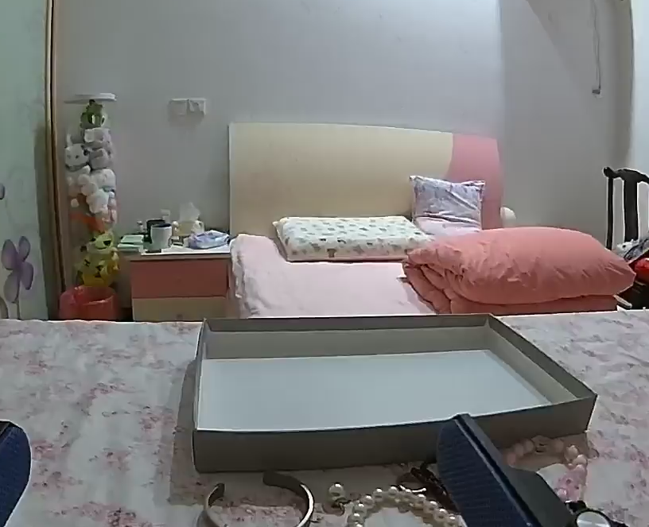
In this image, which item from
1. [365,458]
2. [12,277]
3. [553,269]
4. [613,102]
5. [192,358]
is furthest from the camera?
[613,102]

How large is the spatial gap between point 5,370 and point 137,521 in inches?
10.24

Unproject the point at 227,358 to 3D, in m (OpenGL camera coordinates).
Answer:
(-0.095, -0.095, -0.474)

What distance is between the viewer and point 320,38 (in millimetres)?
2322

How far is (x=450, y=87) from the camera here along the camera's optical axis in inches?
99.88

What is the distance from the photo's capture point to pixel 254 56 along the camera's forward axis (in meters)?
2.27

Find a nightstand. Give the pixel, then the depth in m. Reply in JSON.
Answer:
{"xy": [175, 274], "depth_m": 2.071}

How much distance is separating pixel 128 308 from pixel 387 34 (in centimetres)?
192.0

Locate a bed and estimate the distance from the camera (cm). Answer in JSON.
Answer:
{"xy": [394, 274], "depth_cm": 190.1}

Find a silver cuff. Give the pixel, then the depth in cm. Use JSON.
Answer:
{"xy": [258, 507], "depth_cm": 27.3}

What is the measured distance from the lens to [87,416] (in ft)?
1.13

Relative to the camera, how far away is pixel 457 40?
249.2 cm

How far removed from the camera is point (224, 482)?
0.29m

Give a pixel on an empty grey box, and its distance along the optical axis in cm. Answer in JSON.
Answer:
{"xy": [386, 442], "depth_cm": 31.8}

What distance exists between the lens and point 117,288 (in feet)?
6.98

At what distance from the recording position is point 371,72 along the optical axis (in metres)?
2.42

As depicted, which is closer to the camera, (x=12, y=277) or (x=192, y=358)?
(x=192, y=358)

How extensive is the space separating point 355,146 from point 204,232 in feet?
2.83

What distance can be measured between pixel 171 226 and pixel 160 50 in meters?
0.88

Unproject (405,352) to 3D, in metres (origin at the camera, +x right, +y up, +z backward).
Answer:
(0.088, -0.093, -0.514)

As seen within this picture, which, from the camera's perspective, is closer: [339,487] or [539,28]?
[339,487]
